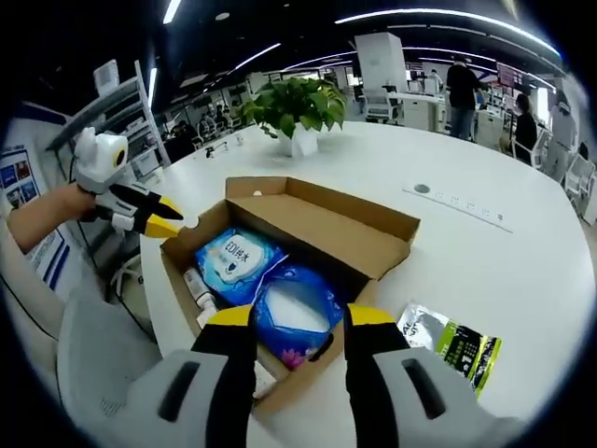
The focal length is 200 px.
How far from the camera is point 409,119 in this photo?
2378mm

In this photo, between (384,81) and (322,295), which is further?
(384,81)

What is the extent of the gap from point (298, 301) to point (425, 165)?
52.5 centimetres

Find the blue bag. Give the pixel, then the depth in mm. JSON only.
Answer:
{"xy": [294, 308], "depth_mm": 199}

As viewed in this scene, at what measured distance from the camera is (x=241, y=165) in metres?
0.759

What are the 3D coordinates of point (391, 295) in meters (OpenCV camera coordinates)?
(0.122, 0.099, 0.227)

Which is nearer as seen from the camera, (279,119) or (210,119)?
(279,119)

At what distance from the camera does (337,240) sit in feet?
0.778

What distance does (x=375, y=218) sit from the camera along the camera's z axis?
30.7cm

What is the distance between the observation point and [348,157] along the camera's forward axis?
602mm

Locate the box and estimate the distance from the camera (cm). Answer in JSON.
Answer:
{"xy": [345, 229], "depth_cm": 28.4}

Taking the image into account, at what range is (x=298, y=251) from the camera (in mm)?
234

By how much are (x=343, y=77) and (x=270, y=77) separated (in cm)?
241.1

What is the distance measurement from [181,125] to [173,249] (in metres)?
6.145

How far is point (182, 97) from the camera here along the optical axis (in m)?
4.619

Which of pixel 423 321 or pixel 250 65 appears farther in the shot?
pixel 250 65

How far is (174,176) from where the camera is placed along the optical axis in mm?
968

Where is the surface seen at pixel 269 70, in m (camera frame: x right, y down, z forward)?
(-1.010, -5.037, 5.126)

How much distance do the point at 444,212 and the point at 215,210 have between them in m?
0.442
